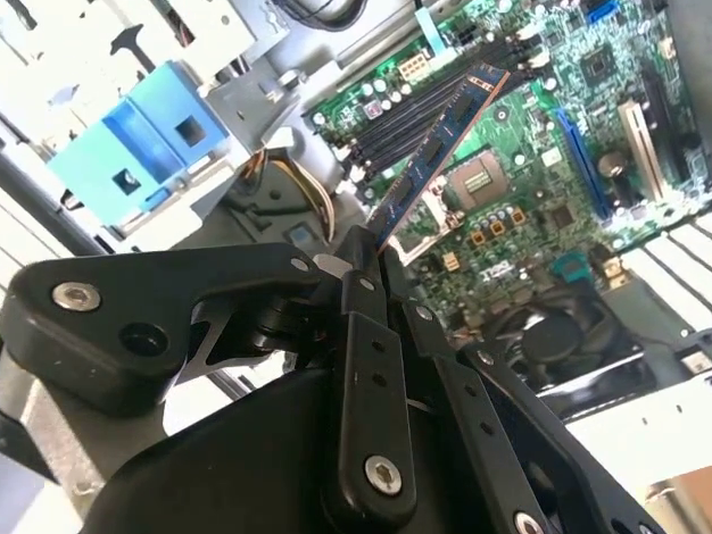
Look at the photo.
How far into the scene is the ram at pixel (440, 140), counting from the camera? 141 millimeters
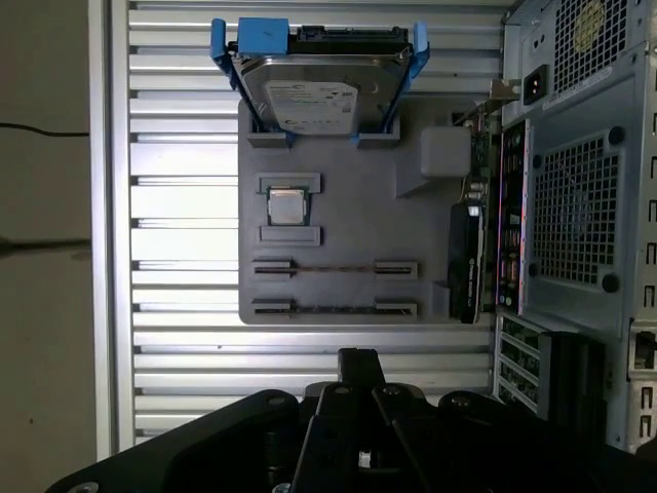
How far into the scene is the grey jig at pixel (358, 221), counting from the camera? 368 millimeters
